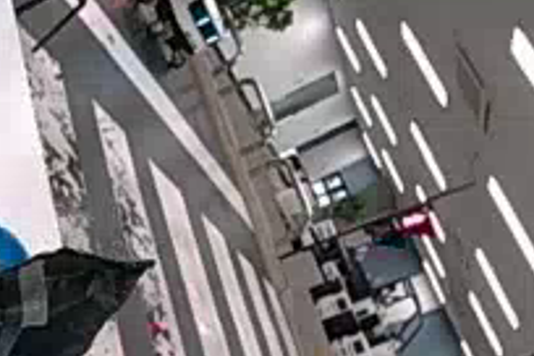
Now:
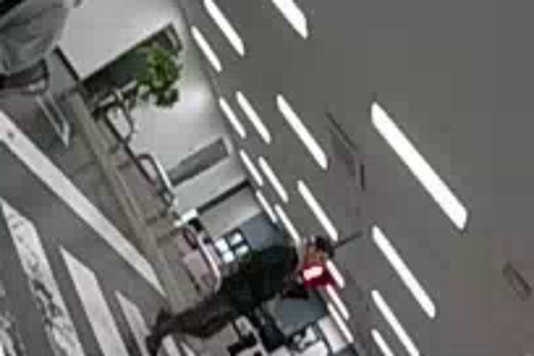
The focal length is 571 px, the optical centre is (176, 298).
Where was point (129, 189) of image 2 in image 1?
[228, 115]
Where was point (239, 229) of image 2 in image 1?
[339, 172]
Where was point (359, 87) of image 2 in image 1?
[501, 10]
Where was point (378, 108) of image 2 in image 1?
[521, 37]
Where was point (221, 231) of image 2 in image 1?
[319, 173]
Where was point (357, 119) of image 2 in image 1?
[492, 51]
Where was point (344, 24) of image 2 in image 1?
out of view
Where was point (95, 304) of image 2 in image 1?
[179, 223]
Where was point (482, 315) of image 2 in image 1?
out of view
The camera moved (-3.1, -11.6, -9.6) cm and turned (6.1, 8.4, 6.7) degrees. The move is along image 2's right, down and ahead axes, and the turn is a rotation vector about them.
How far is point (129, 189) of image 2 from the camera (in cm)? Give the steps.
Match in image 1: (228, 115)
Lens distortion: small
Without the rotation = (228, 115) rotated by (-6.1, -8.4, -6.7) degrees = (126, 180)
Disparity in y = 180 - 189 = -9 px, too small to triangulate
Depth ≈ 760.9 cm
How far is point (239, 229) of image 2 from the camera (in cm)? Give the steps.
Match in image 1: (339, 172)
Lens distortion: small
Without the rotation = (339, 172) rotated by (-6.1, -8.4, -6.7) degrees = (238, 225)
Disparity in y = 225 - 229 = -4 px, too small to triangulate
Depth ≈ 794.4 cm
